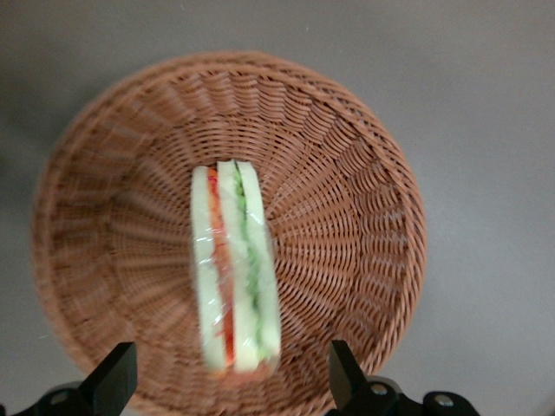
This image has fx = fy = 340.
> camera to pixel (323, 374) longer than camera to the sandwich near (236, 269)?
yes
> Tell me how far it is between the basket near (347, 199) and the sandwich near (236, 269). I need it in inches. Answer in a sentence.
The distance from the basket near (347, 199) to the sandwich near (236, 269) is 4.4 inches.
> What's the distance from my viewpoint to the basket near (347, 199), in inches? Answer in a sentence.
Along the camera's viewing axis, the basket near (347, 199) is 11.0 inches out.
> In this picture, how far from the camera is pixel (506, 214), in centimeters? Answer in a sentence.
The distance from the camera to pixel (506, 214) is 31.2 centimeters.
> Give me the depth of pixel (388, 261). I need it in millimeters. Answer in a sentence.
The z-distance from the camera to pixel (388, 261) is 271 millimeters.
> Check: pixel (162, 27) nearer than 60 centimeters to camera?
yes
